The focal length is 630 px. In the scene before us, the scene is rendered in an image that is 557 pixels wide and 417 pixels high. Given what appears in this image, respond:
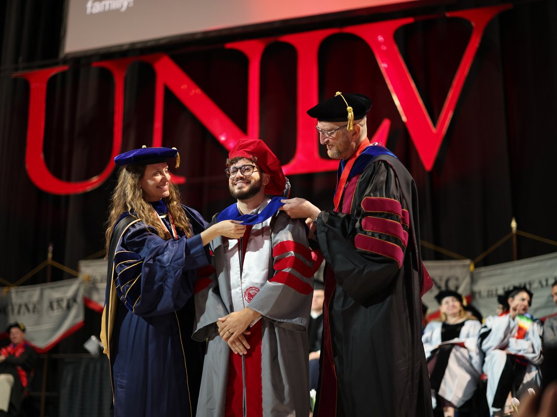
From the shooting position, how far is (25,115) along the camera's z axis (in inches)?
295

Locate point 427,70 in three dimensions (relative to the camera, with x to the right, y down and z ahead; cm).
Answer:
(142, -133, 599)

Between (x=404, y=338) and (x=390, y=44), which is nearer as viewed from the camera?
(x=404, y=338)

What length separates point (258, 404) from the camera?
255 cm

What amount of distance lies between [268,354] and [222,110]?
14.8 feet

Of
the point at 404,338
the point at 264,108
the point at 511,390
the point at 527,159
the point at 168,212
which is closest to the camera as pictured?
the point at 404,338

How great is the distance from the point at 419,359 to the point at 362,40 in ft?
14.5

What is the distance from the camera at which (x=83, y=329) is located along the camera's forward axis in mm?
6518

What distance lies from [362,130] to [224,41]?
4476 millimetres

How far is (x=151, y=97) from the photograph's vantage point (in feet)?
23.2

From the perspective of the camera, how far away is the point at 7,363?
613cm

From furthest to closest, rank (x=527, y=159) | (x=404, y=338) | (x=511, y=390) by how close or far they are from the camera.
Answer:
(x=527, y=159) → (x=511, y=390) → (x=404, y=338)

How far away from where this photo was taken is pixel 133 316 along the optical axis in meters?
2.96

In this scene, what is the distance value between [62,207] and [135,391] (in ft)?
15.4

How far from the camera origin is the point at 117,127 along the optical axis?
7.01 meters

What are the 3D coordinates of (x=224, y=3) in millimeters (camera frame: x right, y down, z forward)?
(-564, -2130, 6525)

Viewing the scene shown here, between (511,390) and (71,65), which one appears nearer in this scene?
(511,390)

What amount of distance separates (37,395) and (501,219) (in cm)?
499

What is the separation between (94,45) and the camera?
22.9 feet

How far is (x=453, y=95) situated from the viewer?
5.74 metres

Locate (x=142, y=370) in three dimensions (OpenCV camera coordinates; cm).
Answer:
(-62, 74, 286)

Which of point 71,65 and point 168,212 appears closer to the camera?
point 168,212

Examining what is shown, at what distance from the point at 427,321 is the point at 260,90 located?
2.96 metres
